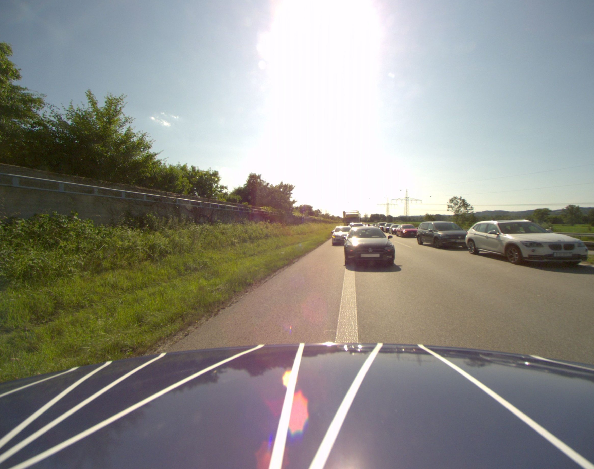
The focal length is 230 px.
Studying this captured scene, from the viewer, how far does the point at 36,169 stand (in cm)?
665

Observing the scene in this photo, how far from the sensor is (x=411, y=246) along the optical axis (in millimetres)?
16012

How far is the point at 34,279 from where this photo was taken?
189 inches

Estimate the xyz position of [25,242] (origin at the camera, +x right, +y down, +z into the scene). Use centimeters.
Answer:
(-593, 17, 520)

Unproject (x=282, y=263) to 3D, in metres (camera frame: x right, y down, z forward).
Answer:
(-0.65, 1.28, 10.29)

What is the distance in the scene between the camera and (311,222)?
42.0 metres

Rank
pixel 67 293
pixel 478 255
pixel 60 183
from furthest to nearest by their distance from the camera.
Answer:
pixel 478 255, pixel 60 183, pixel 67 293

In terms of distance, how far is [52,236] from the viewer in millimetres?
5739

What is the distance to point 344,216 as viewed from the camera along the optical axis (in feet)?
136

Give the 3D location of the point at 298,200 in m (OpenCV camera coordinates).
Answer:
(0.22, -4.57, 31.13)

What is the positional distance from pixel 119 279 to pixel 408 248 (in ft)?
47.5

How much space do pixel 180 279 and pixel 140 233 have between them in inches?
110

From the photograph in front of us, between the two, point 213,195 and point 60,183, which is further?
point 213,195

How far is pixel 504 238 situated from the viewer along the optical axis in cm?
842

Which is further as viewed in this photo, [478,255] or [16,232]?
[478,255]

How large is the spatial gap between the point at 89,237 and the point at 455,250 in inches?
636

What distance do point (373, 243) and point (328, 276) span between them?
2.38 meters

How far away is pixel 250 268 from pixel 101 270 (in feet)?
14.3

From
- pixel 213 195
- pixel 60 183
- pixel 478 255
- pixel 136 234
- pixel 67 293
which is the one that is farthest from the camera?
pixel 213 195

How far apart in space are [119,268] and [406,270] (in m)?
8.76

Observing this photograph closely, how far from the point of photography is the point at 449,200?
195ft

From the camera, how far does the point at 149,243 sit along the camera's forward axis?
8.09m

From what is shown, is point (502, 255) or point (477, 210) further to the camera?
point (477, 210)
